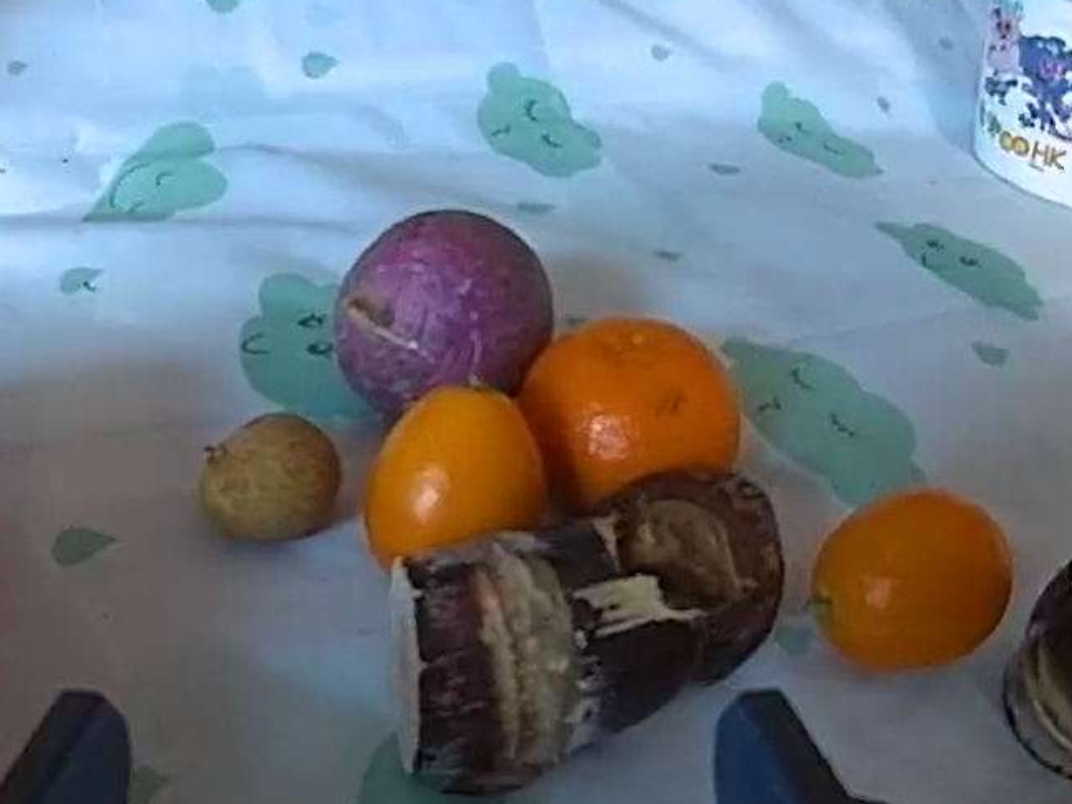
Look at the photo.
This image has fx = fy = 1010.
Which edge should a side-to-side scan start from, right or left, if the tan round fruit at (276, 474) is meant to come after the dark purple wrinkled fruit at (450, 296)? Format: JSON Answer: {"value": "right"}
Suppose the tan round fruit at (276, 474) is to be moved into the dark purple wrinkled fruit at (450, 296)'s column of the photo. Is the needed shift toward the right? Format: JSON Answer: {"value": "yes"}
